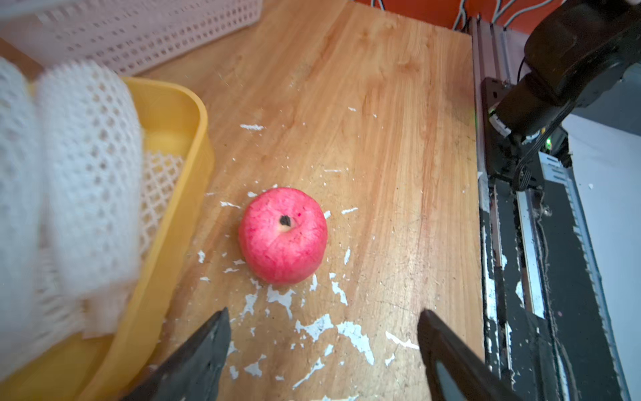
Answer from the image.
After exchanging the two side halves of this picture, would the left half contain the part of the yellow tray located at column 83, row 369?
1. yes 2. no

2. no

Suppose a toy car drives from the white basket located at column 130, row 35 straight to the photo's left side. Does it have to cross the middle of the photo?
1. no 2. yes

1. no

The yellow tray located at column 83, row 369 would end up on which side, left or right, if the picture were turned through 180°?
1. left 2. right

2. right

